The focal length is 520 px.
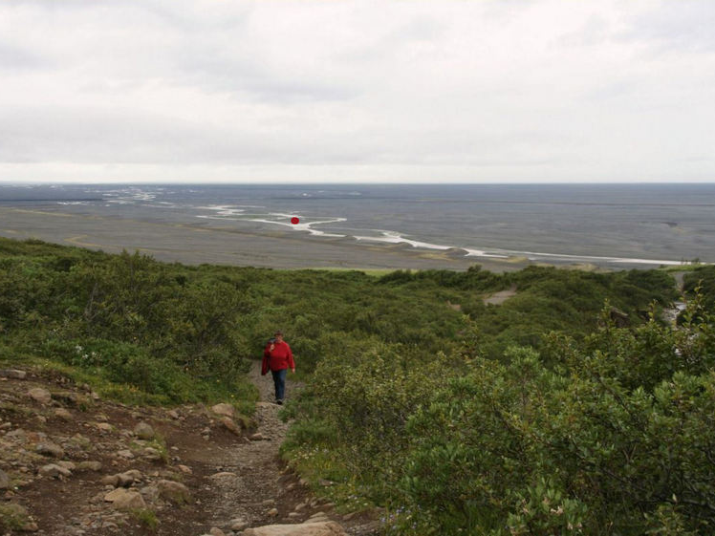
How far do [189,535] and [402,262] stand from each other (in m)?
56.6

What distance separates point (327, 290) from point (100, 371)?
2271cm

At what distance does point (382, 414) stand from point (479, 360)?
7.25 ft

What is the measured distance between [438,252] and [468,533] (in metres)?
64.8

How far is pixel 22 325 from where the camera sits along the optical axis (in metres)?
11.5

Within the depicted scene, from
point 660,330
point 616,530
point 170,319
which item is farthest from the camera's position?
point 170,319

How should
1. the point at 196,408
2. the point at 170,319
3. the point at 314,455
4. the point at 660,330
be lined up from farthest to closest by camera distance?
1. the point at 170,319
2. the point at 196,408
3. the point at 314,455
4. the point at 660,330

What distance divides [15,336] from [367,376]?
7995 mm

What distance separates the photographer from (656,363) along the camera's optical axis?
456cm

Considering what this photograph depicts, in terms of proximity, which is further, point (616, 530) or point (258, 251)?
point (258, 251)

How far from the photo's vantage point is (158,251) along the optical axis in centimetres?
6443

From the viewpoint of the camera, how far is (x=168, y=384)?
1117cm

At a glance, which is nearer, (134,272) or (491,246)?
(134,272)

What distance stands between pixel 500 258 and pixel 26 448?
61.0 meters

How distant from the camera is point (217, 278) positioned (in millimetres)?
30173

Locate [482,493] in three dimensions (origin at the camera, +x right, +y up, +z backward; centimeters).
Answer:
(99, -179, -414)

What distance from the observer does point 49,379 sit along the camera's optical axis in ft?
30.3

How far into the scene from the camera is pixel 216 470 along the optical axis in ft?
27.4

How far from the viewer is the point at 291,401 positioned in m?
10.8

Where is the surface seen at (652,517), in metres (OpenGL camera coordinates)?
(1.75, -1.48, -3.12)

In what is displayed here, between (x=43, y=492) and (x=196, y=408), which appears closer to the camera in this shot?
(x=43, y=492)

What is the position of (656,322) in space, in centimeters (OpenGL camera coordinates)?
(265, -49, -467)

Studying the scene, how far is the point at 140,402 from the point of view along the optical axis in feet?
32.9
